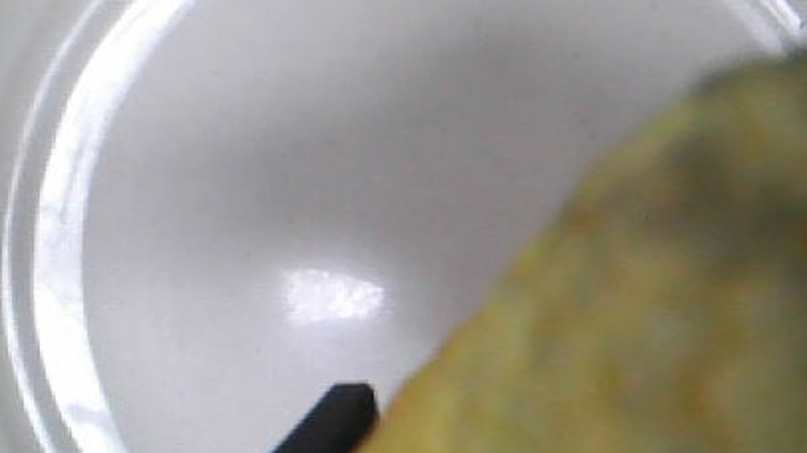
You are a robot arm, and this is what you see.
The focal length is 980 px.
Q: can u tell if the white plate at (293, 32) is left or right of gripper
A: left
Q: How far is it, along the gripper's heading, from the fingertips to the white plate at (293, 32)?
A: 6.2 cm
